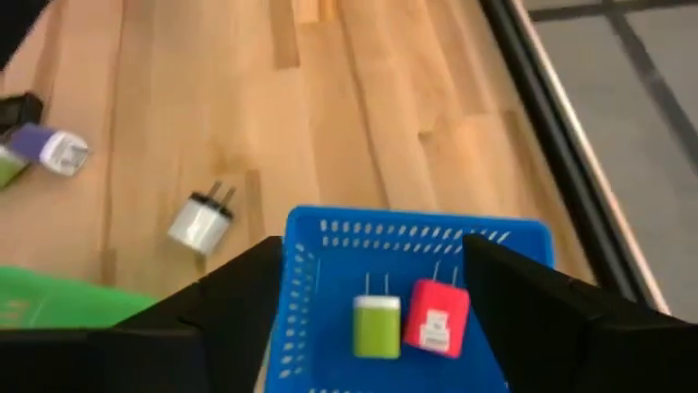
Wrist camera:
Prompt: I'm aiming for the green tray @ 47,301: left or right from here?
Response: left

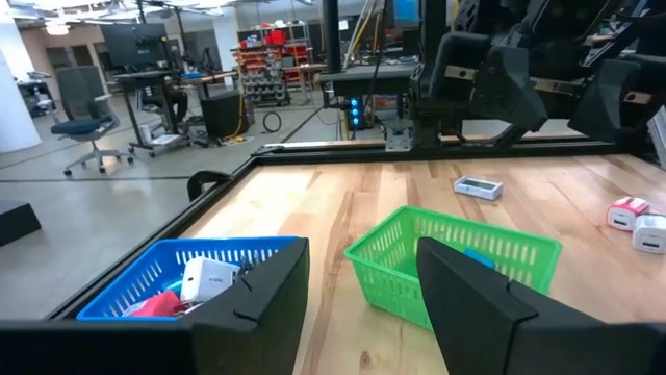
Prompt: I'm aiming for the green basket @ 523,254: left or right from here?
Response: right

